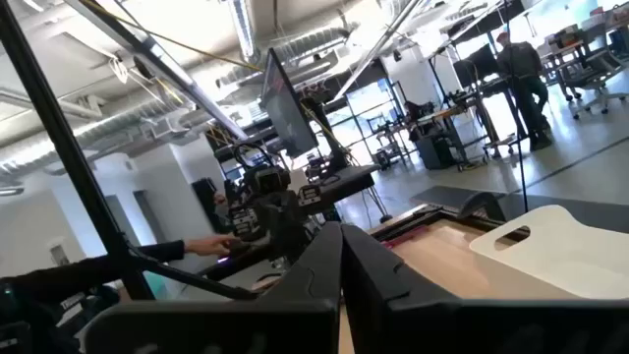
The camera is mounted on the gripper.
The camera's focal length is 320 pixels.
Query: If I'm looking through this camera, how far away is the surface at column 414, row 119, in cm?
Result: About 531.5 centimetres
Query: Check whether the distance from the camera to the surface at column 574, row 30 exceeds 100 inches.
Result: Yes
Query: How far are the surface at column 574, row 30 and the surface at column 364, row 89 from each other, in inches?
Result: About 119.9 inches
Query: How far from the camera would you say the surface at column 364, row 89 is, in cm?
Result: About 551.4 centimetres
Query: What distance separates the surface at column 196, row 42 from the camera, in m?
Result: About 3.912 metres
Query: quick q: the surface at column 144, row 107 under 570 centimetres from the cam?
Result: Yes
